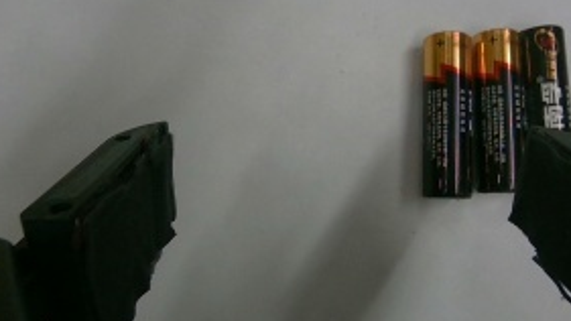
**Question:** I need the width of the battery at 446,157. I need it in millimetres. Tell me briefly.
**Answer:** Best guess: 14mm.

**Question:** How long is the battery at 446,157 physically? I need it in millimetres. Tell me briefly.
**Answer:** About 49mm, I think.

